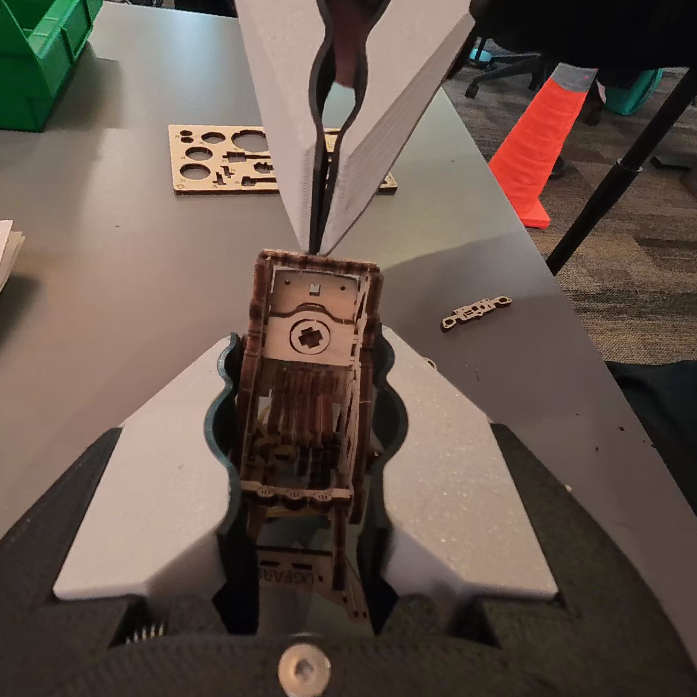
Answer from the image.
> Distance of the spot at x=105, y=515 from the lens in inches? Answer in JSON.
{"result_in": 2.6}
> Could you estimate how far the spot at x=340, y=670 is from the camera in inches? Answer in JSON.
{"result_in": 1.8}
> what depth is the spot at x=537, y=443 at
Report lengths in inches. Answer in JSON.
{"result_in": 8.6}
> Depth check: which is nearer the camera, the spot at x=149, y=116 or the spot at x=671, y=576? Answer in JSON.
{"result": "spot at x=671, y=576"}
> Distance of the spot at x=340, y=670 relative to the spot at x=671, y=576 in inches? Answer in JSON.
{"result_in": 8.1}
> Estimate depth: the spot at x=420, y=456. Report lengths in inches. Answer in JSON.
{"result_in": 3.3}
